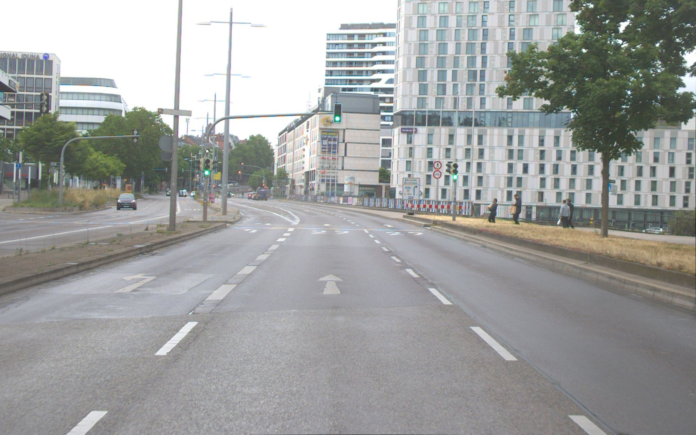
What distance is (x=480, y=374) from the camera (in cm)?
1097

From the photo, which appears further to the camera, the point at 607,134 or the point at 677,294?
the point at 607,134

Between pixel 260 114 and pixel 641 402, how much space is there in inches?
2078

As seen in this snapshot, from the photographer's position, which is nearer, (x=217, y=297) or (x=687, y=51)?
(x=217, y=297)

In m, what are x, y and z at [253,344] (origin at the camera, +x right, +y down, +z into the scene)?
(-0.97, 1.36, 13.01)

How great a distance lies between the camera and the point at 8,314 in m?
15.8

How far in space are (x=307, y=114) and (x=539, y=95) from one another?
19.1 meters

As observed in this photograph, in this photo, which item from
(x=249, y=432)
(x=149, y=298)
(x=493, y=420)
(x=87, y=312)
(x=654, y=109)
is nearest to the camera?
(x=249, y=432)

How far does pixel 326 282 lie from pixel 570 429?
43.9 feet

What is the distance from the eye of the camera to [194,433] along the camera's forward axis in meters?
8.15

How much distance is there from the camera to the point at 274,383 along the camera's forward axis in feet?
33.7

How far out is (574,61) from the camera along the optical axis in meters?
42.3

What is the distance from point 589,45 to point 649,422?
3388 cm

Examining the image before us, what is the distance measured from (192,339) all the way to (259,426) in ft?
15.8

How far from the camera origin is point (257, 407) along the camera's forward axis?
9215mm

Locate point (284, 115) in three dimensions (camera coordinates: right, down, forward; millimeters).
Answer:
(-3018, -4794, 61562)

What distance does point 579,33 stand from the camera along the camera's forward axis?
43.1 m

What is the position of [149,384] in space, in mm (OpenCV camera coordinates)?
(-1611, 1397, 10176)

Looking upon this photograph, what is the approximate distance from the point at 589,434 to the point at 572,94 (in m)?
36.1

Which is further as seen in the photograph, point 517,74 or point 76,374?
point 517,74

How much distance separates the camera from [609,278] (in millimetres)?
22855

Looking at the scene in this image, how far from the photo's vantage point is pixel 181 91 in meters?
44.2

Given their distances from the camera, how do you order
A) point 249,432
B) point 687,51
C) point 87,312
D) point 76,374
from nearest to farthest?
point 249,432
point 76,374
point 87,312
point 687,51
